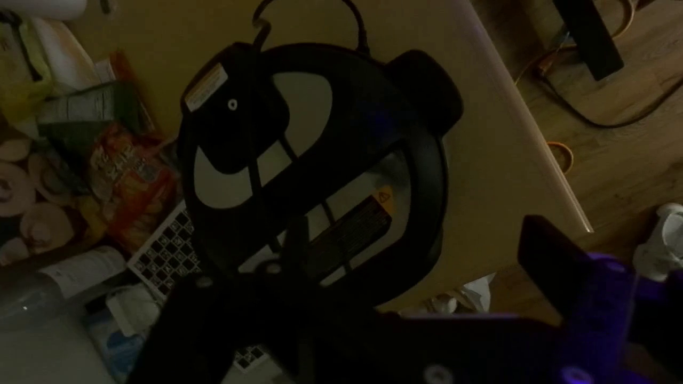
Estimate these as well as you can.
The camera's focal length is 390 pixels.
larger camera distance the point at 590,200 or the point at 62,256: point at 590,200
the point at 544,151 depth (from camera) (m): 0.541
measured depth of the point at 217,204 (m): 0.381
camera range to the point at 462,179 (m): 0.575
